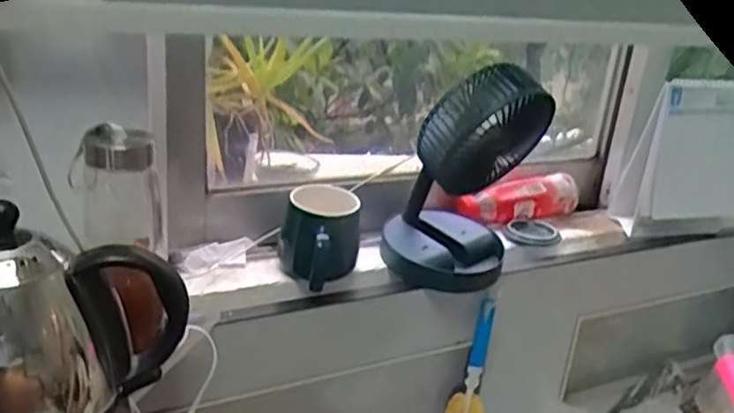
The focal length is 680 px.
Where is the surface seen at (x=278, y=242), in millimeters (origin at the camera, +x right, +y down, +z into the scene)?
(-111, 45, 842)

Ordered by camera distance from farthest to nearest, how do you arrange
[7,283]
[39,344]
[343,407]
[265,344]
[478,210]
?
1. [478,210]
2. [343,407]
3. [265,344]
4. [39,344]
5. [7,283]

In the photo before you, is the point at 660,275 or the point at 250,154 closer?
the point at 660,275

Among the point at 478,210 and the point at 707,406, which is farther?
the point at 707,406

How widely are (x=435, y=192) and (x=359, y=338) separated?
28.7 cm

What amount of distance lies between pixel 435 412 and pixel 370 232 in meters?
0.268

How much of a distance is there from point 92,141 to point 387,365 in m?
0.494

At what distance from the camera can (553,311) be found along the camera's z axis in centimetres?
101.9

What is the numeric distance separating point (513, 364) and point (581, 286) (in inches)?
6.19

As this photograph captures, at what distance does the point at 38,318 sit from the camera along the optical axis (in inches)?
19.47

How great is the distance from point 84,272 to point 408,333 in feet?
1.550

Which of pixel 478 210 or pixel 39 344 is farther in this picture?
pixel 478 210

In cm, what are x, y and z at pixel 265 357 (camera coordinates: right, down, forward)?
(-11.5, 17.1, 76.5)

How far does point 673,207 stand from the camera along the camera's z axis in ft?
3.527

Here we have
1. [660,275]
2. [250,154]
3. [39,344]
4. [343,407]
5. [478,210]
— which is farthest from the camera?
[250,154]

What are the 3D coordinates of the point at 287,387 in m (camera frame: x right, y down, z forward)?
(-0.094, 0.215, 0.799)

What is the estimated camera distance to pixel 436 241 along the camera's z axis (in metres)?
0.899

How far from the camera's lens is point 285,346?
0.775 meters

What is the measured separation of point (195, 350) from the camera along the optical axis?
2.286ft

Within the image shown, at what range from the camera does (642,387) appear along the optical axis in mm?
1160

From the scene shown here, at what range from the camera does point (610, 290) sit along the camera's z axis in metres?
1.076

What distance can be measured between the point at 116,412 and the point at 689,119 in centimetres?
91.8

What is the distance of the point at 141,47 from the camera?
580mm
